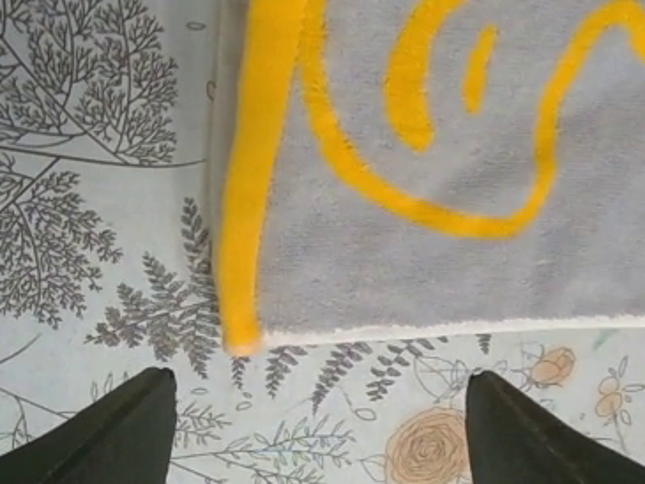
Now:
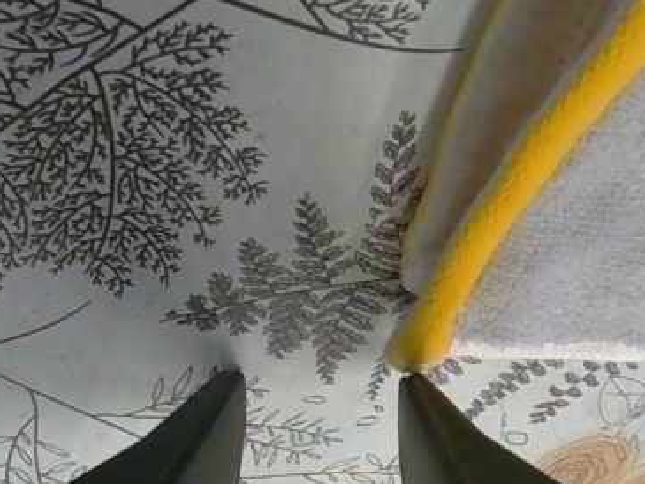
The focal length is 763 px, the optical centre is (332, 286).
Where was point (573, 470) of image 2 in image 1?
[430, 441]
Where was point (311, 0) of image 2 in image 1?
[115, 151]
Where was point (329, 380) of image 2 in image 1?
[204, 375]
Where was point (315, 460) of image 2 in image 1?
[217, 440]
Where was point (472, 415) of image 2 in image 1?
[321, 397]
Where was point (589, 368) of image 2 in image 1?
[394, 351]
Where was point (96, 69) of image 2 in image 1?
[16, 202]
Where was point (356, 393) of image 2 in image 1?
[226, 384]
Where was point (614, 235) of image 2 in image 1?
[339, 247]
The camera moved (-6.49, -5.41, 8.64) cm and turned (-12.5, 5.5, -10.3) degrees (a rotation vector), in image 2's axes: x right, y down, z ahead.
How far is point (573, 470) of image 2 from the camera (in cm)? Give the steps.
Match in image 1: (430, 441)
Lens distortion: small
Corrected for the turn = (430, 441) rotated by (12.5, -5.5, 10.3) degrees = (341, 281)
Shift in x = 341 − 573 = -232 px
Pixels from centre = 341 − 332 = 9 px
Depth = (focal length × move right − pixels from centre × move ahead) / shift = (763 × (-6.49) − 9 × 8.64) / (-232) = (-4951.87 − 77.76) / (-232) = -5029.63 / (-232) = 21.7 cm
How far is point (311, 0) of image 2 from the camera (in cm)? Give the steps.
Match in image 1: (115, 151)
Lens distortion: small
Corrected for the turn = (115, 151) rotated by (12.5, -5.5, 10.3) degrees = (61, -87)
Shift in x = 61 − 311 = -250 px
Pixels from centre = 61 − 332 = -271 px
Depth = (focal length × move right − pixels from centre × move ahead) / shift = (763 × (-6.49) − (-271) × 8.64) / (-250) = (-4951.87 − (-2341.44)) / (-250) = -2610.43 / (-250) = 10.4 cm
